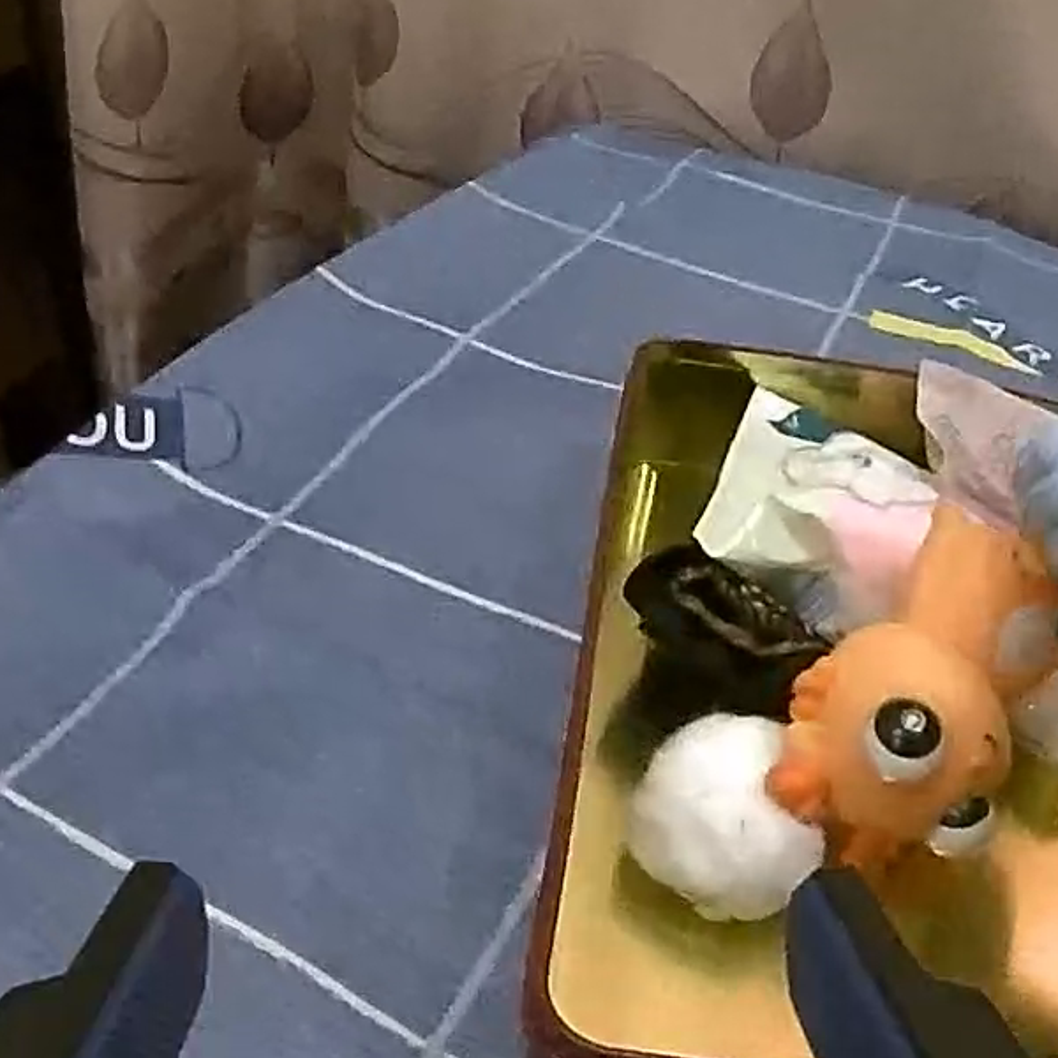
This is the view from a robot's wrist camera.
To line the white ball up vertically with the orange big-eyed plush toy in the picture, must the white ball slide to the left?
Answer:
No.
Looking from the camera, should the label 'the orange big-eyed plush toy is on the right of the white ball' be rejected?
Answer:
No.
